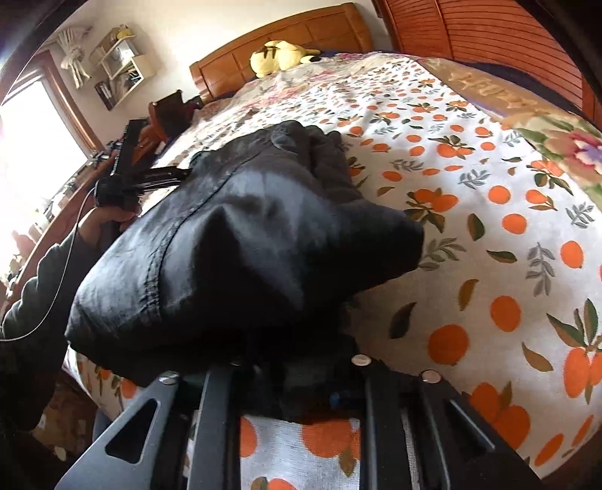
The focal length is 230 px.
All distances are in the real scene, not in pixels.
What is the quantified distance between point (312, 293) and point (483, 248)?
131 millimetres

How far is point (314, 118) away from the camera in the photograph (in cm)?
44.8

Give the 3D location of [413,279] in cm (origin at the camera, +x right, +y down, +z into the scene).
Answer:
(7.6, 1.5, 14.1)

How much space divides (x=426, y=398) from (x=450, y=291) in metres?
0.09

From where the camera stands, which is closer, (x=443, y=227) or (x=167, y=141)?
(x=443, y=227)

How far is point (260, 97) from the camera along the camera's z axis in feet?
3.18

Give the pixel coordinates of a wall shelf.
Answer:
(120, 64)

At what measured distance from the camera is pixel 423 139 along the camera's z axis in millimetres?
244

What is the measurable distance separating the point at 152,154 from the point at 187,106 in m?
0.48

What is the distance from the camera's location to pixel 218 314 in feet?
0.31

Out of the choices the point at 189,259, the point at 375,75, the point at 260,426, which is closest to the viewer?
the point at 189,259

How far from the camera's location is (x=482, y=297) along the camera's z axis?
0.11 meters

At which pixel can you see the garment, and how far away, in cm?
(245, 245), 9.6 cm

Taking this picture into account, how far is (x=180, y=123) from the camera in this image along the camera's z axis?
1.28 meters

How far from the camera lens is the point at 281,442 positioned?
0.10 metres

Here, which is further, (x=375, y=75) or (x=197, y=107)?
(x=197, y=107)

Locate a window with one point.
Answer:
[34,124]

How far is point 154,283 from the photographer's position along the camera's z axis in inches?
3.73

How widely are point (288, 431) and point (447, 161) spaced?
0.28m

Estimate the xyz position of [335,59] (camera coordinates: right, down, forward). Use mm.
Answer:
(226, -1230, 1038)
